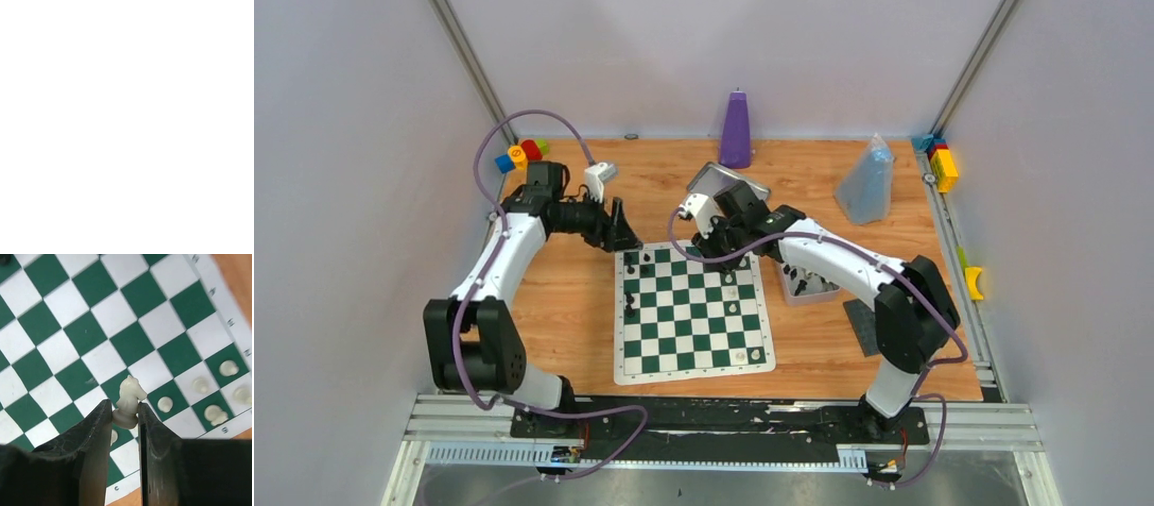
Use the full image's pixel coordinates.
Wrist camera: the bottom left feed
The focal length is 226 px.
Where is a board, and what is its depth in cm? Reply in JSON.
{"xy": [44, 354], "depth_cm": 25.1}
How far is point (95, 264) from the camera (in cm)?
23.1
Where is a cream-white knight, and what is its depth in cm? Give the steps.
Location: (129, 396)
Edges: (120, 426), (137, 379)
Span in the image = sqrt((137 - 120)^2 + (426 - 379)^2) = 50 px
True span: about 3.1 cm
Distance from the camera = focal length * true span / span in the image = 226 * 3.1 / 50 = 14.0 cm
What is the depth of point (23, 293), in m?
0.240
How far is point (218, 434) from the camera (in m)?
0.257
